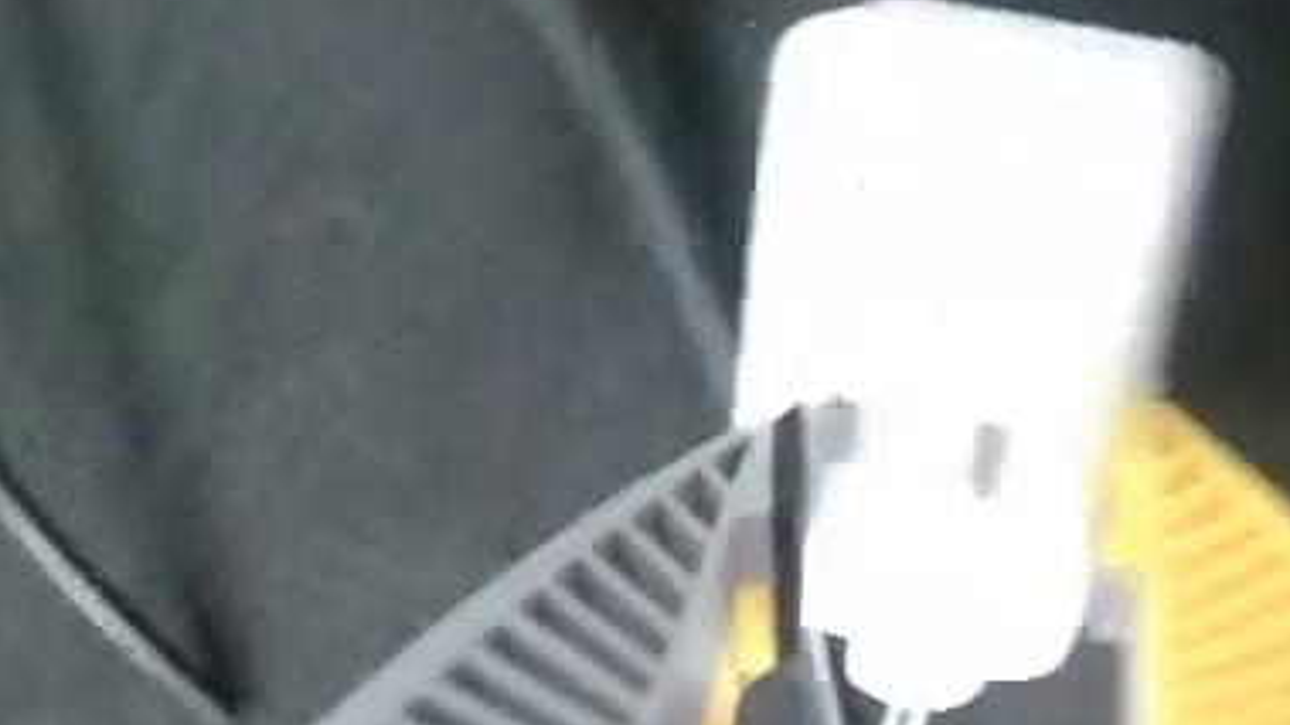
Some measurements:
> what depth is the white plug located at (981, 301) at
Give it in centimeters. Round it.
around 11 cm
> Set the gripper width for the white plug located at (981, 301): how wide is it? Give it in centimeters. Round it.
around 3 cm
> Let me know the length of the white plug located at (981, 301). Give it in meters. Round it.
around 0.05 m
